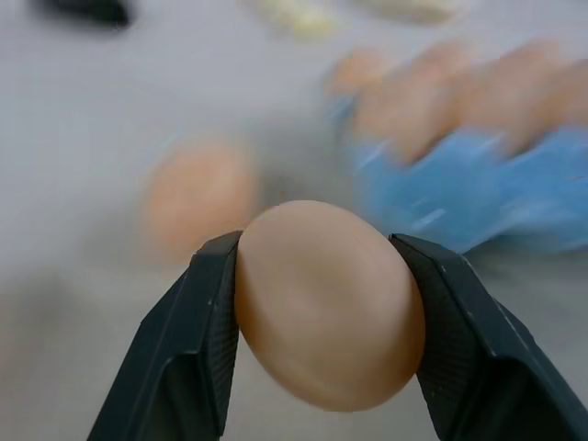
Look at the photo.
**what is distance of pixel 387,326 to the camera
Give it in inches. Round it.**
3in

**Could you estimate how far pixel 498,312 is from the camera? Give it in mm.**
63mm

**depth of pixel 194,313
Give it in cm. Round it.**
6cm

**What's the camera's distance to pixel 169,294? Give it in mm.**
69mm

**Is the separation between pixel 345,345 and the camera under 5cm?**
No

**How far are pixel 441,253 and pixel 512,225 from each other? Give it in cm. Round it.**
7cm

